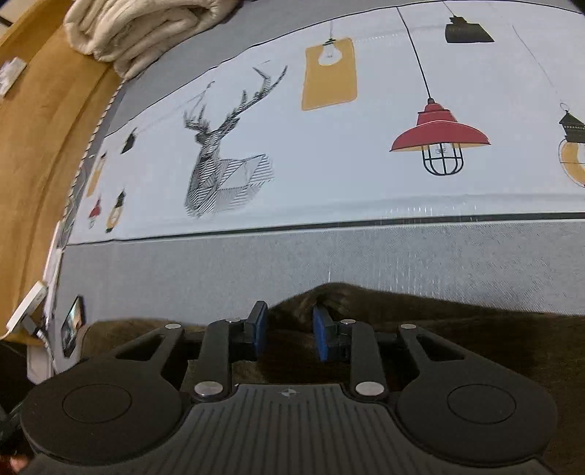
Q: If I'm looking through this camera, how far away is the point at (365, 182)? Answer in a sentence.
A: The camera is separated from the point at (365, 182) by 204 mm.
Q: Give me the range from the camera to the point at (153, 343). Answer in a sentence.
A: The estimated depth of the point at (153, 343) from the camera is 80 mm.
Q: How far is the point at (469, 109) from me, looking through this camera? Answer in a sentence.
A: The camera sees the point at (469, 109) at a depth of 173 mm.
Q: Give the depth of the point at (367, 46) relative to the camera. Answer in a sentence.
A: The point at (367, 46) lies at roughly 245 mm from the camera.
Q: Is the point at (146, 252) or the point at (333, 155) the nearer one? Answer in a sentence.
A: From the camera's viewpoint, the closer of the point at (146, 252) and the point at (333, 155) is the point at (333, 155).
Q: What is the distance between the camera and the point at (248, 178)? Answer in a sentence.
A: The point at (248, 178) sits 268 mm from the camera.
